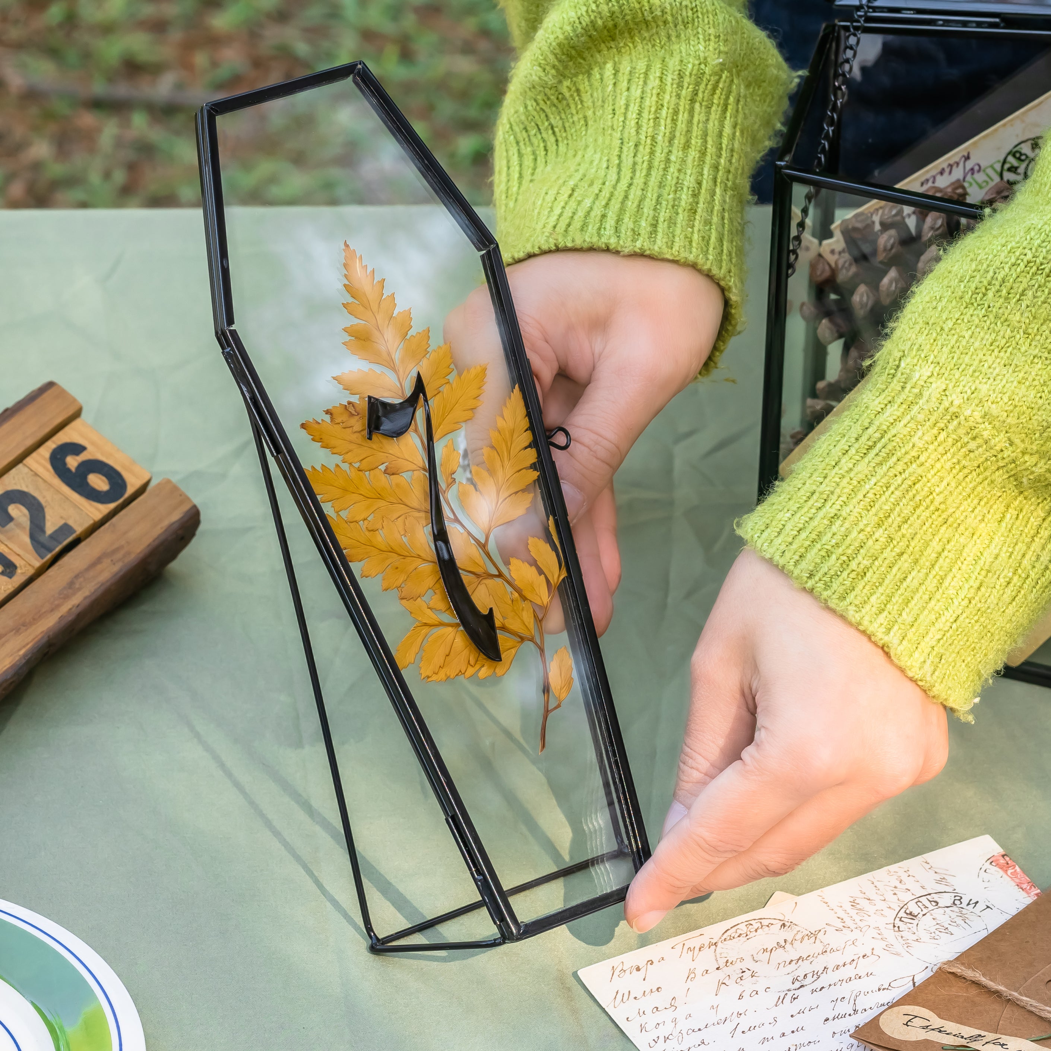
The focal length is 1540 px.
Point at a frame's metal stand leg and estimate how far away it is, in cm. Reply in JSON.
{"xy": [312, 679], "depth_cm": 53.4}
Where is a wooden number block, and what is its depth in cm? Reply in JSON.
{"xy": [88, 471], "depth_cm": 58.4}
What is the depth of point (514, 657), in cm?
49.7
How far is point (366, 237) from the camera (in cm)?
49.4
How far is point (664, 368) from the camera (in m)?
0.558
